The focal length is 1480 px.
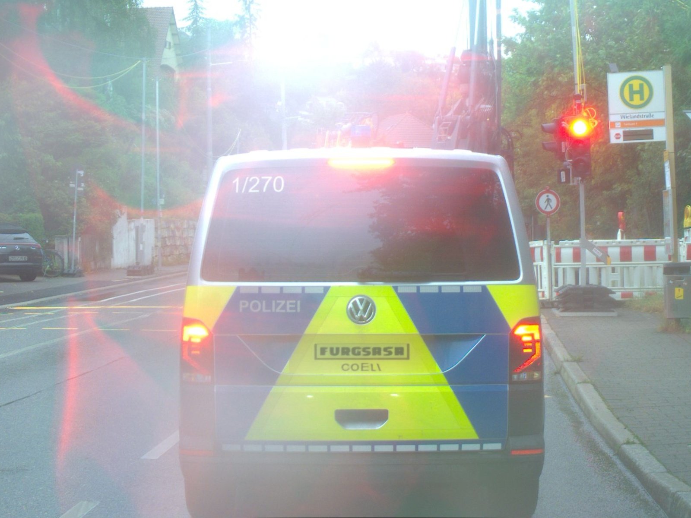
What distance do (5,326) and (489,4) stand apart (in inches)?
1536

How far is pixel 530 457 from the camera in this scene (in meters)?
6.95

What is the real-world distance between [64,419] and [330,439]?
559 cm

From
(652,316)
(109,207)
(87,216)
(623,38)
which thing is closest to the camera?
(652,316)

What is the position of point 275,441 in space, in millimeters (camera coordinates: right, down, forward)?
(-331, 860, 7026)

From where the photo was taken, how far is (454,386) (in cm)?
699

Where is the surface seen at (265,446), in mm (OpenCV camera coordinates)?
(-377, 884, 7024)

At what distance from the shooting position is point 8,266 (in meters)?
36.7

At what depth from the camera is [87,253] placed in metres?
40.7

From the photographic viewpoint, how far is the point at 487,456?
701 cm

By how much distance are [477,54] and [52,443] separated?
48.4 m

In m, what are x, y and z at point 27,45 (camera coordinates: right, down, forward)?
(-10.50, -7.03, 49.03)

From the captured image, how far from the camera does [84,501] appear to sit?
8.44 m

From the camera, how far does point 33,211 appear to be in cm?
4264

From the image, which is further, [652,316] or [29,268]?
[29,268]

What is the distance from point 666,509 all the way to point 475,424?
1.58 meters

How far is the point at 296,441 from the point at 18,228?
31.1 m

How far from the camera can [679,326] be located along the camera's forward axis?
18802 mm

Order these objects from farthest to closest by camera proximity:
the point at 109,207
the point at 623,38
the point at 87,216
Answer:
the point at 109,207 → the point at 87,216 → the point at 623,38

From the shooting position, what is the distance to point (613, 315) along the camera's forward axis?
22.1m

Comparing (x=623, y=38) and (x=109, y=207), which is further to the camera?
(x=109, y=207)

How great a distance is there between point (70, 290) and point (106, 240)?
11.4 m
